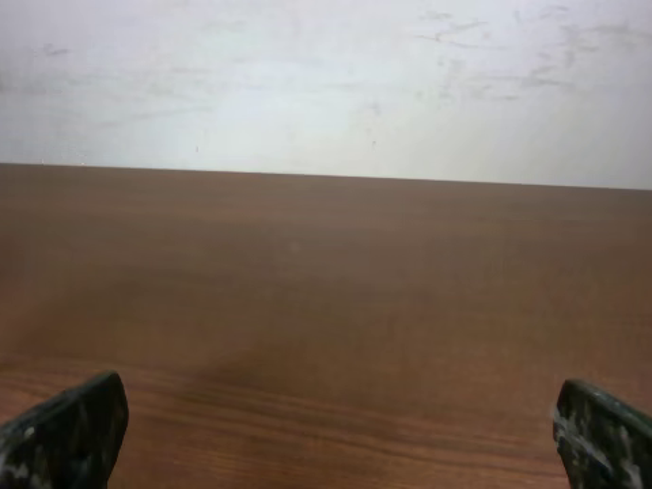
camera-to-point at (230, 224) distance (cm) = 52.0
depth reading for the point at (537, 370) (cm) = 30.4
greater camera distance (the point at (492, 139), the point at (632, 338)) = point at (492, 139)
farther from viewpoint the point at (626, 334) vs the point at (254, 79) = point at (254, 79)
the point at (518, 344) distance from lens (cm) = 32.8
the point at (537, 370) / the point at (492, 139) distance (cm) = 34.7
